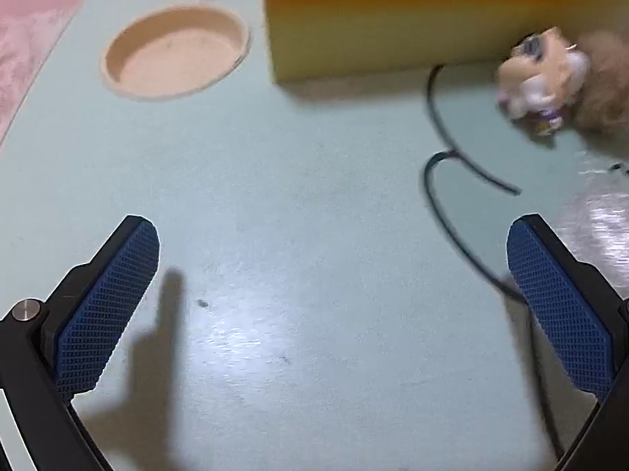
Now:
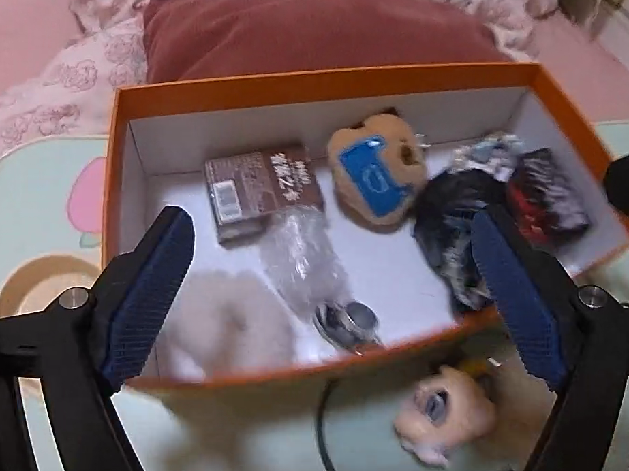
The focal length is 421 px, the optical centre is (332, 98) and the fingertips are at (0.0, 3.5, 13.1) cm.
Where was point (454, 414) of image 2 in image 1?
[550, 53]
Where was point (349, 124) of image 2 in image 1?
out of view
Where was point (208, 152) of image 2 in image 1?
out of view
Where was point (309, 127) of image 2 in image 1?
out of view
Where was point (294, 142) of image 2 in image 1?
out of view
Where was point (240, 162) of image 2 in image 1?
out of view
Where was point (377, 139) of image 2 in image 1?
out of view
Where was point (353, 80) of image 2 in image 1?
out of view
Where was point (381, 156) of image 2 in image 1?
out of view
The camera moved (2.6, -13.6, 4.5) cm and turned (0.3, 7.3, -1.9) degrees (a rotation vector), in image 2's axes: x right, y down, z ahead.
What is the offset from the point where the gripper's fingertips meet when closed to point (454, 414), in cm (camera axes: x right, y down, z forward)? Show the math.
Same point in image 1: (550, 53)
Lens distortion: too large to triangulate
Depth by eye ~ 12.1 cm
Right of the camera ~ 4.6 cm
Down from the camera ~ 12.0 cm
Offset = (right, down, depth) - fingertips = (4.6, 12.0, 12.1) - (0.0, 3.5, 13.1) = (4.6, 8.5, -1.0) cm
If I closed now, would that point be between the fingertips? no
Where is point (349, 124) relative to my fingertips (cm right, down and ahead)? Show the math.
Same point in image 1: out of view, so can't triangulate
Depth by eye ~ 22.4 cm
Right of the camera = (x - centre x) * depth / focal length = (349 - 332) * 22.4 / 421 = 0.9 cm
Down from the camera = (y - centre y) * depth / focal length = (124 - 98) * 22.4 / 421 = 1.4 cm
Offset = (right, down, depth) - fingertips = (0.9, 1.4, 22.4) - (0.0, 3.5, 13.1) = (0.9, -2.1, 9.3) cm
If I closed now, would that point be between the fingertips? no
